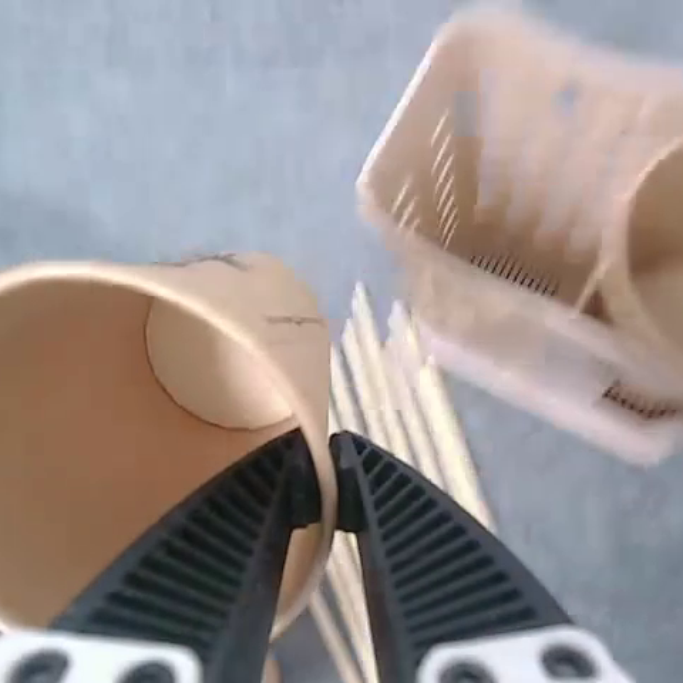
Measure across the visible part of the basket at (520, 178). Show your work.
Real span ≈ 21.0 cm
Edge pixels: (503, 397), (651, 63)
Apparent span = √((651 − 503)² + (397 − 63)²) = 365 px
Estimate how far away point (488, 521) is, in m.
0.32
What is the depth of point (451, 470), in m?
0.33
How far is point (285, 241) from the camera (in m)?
0.37
